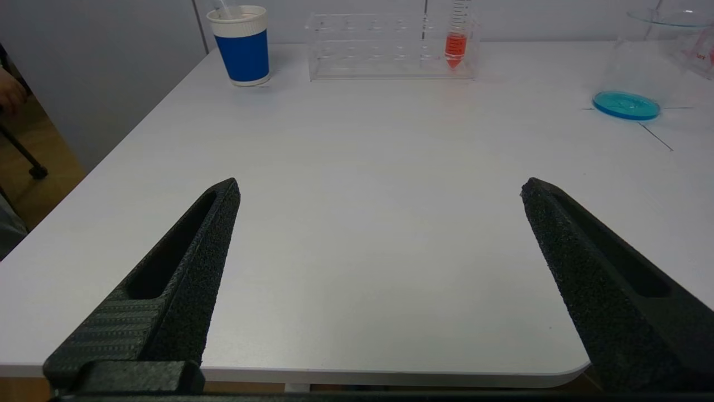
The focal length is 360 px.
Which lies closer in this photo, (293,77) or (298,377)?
(298,377)

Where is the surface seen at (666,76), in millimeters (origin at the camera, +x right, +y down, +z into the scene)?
(343, -133, 390)

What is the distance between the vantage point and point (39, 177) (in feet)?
5.647

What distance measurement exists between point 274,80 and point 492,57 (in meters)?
0.348

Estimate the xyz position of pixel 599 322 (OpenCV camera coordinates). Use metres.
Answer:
(0.056, 0.028, 0.081)

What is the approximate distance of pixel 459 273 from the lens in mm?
258

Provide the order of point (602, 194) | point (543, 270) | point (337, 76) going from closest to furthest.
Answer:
point (543, 270), point (602, 194), point (337, 76)

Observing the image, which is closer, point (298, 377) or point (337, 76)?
point (298, 377)

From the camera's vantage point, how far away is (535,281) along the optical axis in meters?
0.250

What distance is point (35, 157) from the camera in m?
1.843

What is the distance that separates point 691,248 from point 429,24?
0.522 m

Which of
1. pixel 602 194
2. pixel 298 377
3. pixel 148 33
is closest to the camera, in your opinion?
pixel 298 377

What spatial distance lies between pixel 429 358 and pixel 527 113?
339 millimetres

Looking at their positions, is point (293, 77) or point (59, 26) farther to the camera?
point (59, 26)

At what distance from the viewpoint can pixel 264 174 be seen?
356 millimetres

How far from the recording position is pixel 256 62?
50.8 centimetres

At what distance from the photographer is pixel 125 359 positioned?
6.2 centimetres

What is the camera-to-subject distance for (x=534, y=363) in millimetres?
208

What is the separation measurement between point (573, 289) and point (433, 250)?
185 mm

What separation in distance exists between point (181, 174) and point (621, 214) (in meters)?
0.404

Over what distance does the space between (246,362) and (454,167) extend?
9.85 inches

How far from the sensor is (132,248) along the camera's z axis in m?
0.287

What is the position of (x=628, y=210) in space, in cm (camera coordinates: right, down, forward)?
(23.3, 1.0, 30.1)
